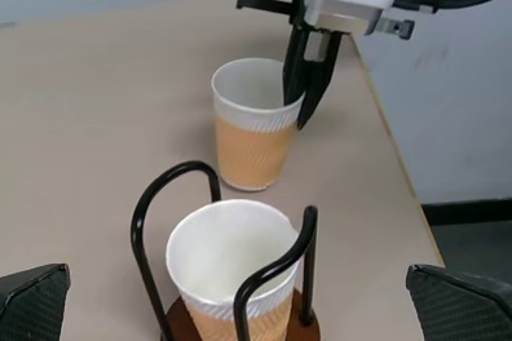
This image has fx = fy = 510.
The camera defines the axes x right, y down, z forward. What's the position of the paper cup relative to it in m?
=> 0.049, -0.086, 0.359
